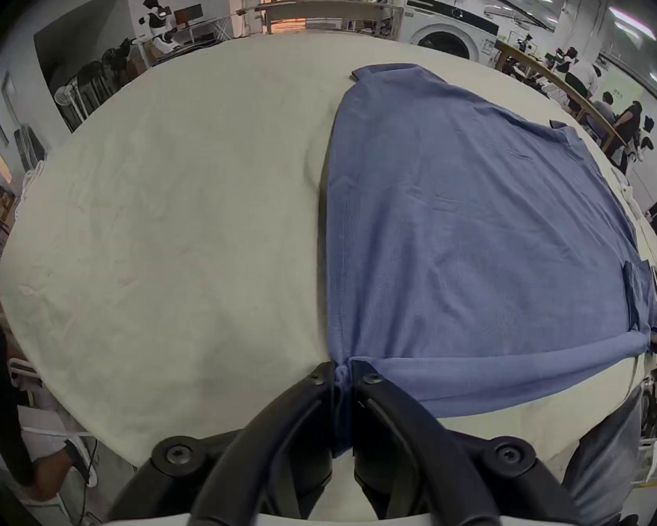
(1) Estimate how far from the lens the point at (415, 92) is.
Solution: 24.3cm
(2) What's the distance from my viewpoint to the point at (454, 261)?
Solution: 14.5cm
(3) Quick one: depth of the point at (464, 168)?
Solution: 17.0cm
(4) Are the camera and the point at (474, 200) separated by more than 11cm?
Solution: yes
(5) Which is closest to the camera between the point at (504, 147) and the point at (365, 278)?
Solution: the point at (365, 278)
